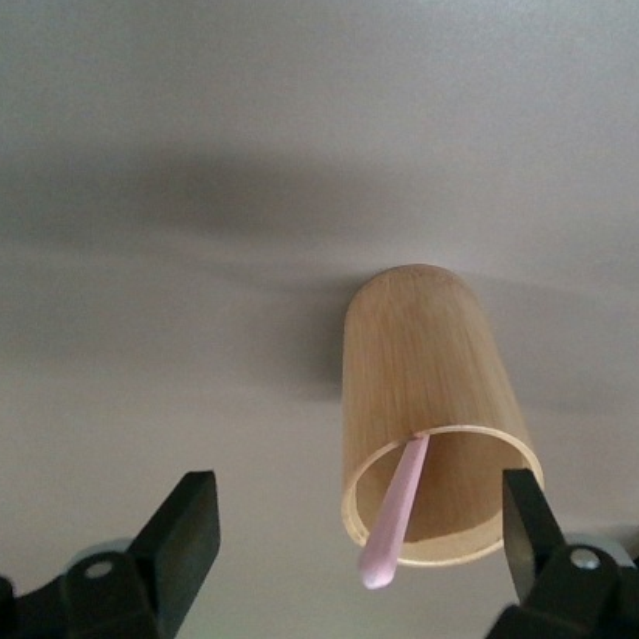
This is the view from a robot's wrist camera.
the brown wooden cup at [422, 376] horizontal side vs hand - Right.
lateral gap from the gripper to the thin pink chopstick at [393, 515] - Right: 0.9 cm.
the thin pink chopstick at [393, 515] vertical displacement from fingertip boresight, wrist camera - Down: 0.3 cm.
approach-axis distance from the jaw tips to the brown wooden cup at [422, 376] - 8.2 cm.
